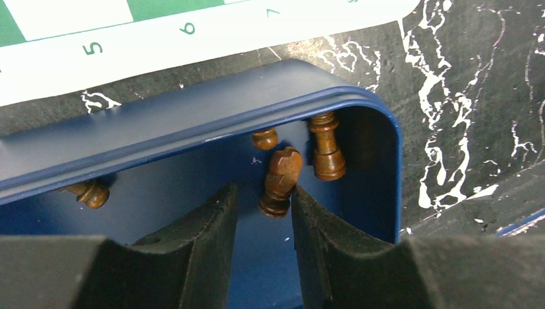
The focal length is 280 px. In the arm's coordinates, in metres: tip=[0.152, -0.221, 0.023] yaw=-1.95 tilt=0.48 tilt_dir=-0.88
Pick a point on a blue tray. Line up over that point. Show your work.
Blue tray: pixel (165, 147)
Spot straight below the gripper: (263, 190)
Gap right in the image ≈ -0.039 m
Gap up in the image ≈ 0.051 m
Image right, in the arm's axes = (cos(yaw), sin(yaw)) = (cos(-1.95), sin(-1.95)) = (-0.370, -0.929)
Image up, in the arm's axes = (-sin(yaw), cos(yaw)) = (0.929, -0.370)
Move = gap right × image right + gap up × image up = -0.039 × (-0.370, -0.929) + 0.051 × (0.929, -0.370) = (0.062, 0.017) m
Target = tip + move = (0.152, -0.221) + (0.062, 0.017) = (0.214, -0.204) m
Distance to move = √(0.062² + 0.017²) = 0.064 m
Lined up to begin with (within 0.02 m)? 0.064 ≥ 0.02, so no
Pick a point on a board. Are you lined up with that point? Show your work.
Board: pixel (78, 44)
Spot straight below the gripper: (263, 190)
Gap right in the image ≈ -0.072 m
Gap up in the image ≈ 0.073 m
Image right, in the arm's axes = (cos(yaw), sin(yaw)) = (cos(-1.95), sin(-1.95)) = (-0.370, -0.929)
Image up, in the arm's axes = (-sin(yaw), cos(yaw)) = (0.929, -0.370)
Move = gap right × image right + gap up × image up = -0.072 × (-0.370, -0.929) + 0.073 × (0.929, -0.370) = (0.094, 0.040) m
Target = tip + move = (0.152, -0.221) + (0.094, 0.040) = (0.246, -0.181) m
Distance to move = √(0.094² + 0.040²) = 0.102 m
Lined up (within 0.02 m)? 0.102 ≥ 0.02, so no
